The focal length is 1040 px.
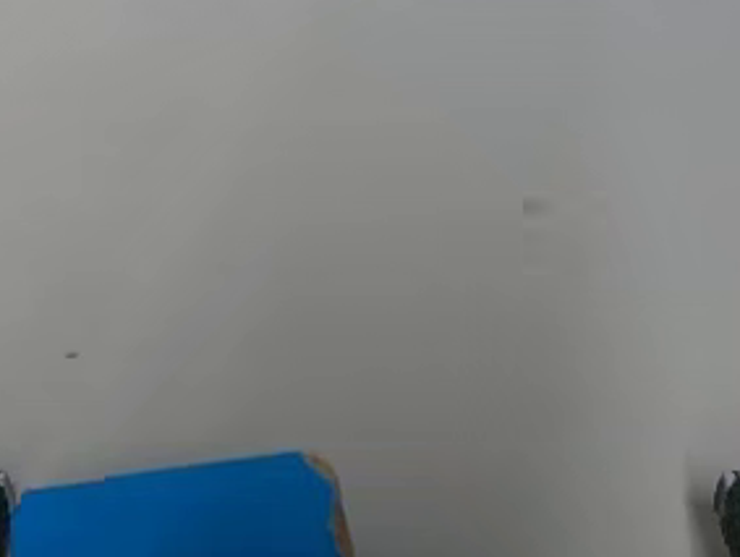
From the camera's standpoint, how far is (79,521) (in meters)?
0.090

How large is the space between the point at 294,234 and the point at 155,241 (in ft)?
0.059

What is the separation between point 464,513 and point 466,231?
44 millimetres

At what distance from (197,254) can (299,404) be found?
2.8 centimetres

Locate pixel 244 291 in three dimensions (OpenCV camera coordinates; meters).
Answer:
(-0.015, 0.002, 0.128)

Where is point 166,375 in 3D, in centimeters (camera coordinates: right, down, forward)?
(-2.3, 1.1, 11.6)

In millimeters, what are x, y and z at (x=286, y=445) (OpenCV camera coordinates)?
(-9, 18, 110)

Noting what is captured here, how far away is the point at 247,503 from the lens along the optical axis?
0.092 metres

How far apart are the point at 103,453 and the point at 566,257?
6.4 cm

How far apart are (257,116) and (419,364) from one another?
0.051m

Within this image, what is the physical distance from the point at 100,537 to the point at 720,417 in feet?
0.232

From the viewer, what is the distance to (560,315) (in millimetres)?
130

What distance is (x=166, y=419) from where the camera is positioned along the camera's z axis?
0.111 m

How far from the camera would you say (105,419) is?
11.1 cm

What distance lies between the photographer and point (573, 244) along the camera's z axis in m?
0.139

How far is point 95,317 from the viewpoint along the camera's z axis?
121 millimetres

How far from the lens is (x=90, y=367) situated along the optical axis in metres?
0.116

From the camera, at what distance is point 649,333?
0.423ft
